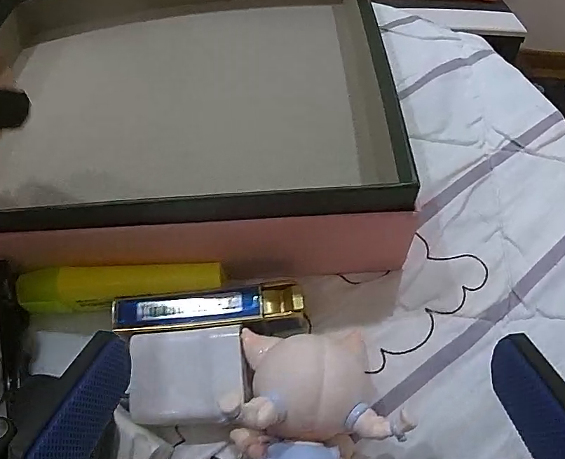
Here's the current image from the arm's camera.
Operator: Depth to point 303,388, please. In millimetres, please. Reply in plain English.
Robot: Depth: 132 mm.
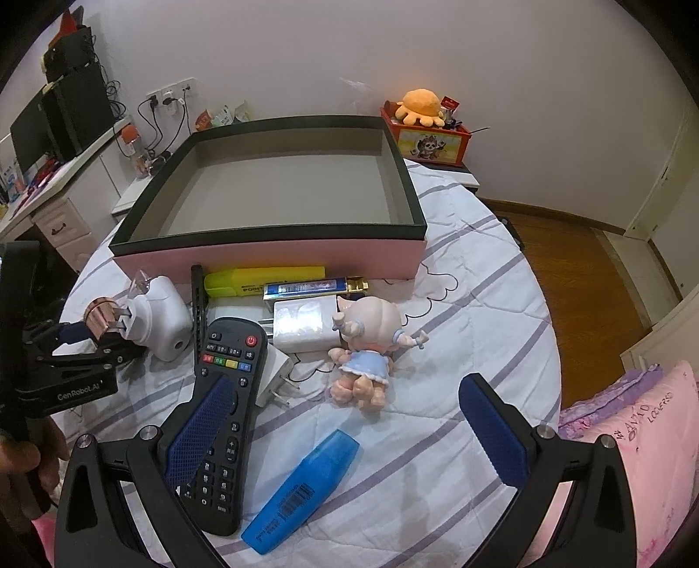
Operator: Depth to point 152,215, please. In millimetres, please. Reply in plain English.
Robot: Depth: 240 mm.
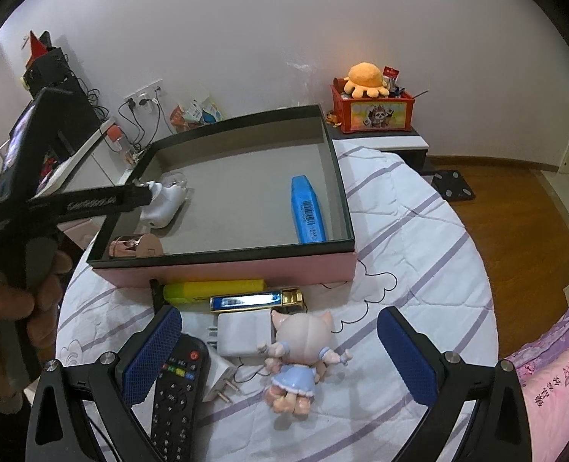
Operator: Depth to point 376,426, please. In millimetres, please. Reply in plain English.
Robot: Depth: 116 mm.
